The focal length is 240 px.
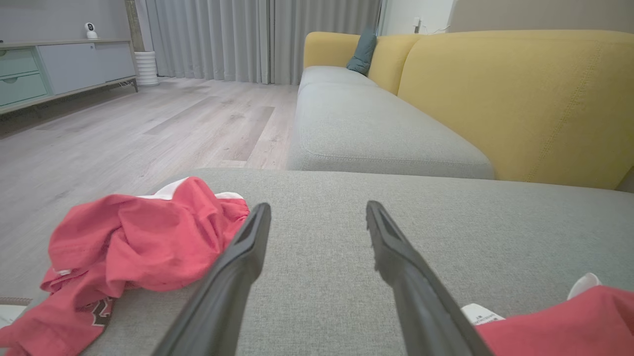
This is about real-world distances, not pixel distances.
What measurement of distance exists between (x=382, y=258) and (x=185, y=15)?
13.805ft

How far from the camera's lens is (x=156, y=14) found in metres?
3.079

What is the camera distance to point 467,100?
2.784 feet

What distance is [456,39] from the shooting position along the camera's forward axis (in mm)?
985

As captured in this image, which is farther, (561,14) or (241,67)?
(241,67)

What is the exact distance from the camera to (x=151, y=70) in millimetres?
2760

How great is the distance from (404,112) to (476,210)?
26.58 inches

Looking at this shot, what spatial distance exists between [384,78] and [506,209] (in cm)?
165.7

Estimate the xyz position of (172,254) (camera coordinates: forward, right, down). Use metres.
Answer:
(0.198, -0.120, 0.055)

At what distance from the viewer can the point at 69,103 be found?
1991 millimetres

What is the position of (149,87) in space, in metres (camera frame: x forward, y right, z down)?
(2.771, -1.967, -1.198)

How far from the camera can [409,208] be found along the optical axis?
1.131 feet

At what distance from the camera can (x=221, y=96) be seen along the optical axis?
8.615 feet

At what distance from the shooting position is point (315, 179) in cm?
42.4

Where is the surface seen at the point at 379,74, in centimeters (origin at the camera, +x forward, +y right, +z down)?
(191.1, 49.3, -91.4)

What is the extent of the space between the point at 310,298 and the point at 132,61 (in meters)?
3.214

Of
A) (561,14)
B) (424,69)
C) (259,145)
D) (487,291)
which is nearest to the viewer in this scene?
(487,291)

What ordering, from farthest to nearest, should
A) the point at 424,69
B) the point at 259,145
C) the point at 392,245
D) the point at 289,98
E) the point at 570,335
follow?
the point at 289,98, the point at 259,145, the point at 424,69, the point at 570,335, the point at 392,245

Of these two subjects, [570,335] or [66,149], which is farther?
[66,149]

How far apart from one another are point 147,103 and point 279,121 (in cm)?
128.8

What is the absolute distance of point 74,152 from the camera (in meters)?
1.247

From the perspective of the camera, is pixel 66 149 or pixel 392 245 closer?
pixel 392 245

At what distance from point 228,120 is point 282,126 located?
42.9 cm
